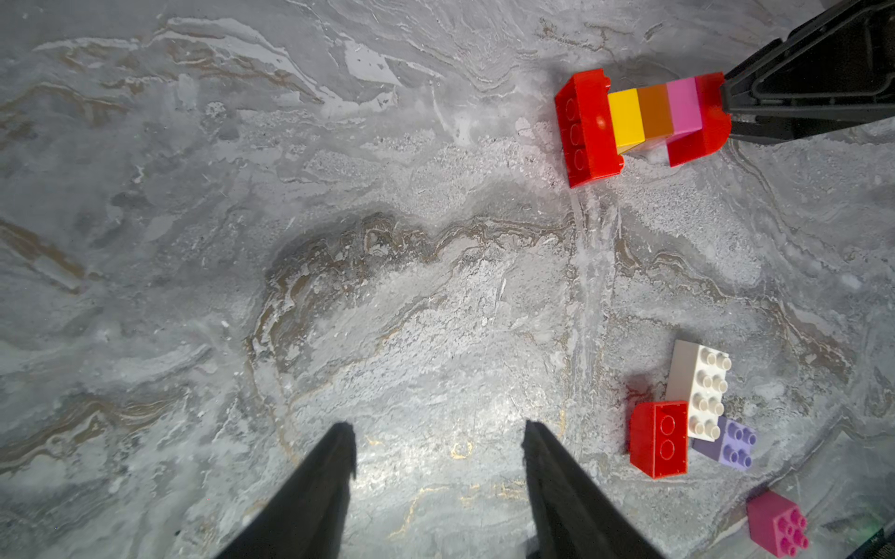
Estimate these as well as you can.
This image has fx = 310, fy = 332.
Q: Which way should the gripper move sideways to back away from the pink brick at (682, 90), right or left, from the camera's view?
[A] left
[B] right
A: A
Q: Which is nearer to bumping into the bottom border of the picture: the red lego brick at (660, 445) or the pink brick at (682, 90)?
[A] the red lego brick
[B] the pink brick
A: A
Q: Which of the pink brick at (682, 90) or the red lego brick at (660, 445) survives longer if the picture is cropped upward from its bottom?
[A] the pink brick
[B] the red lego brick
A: A
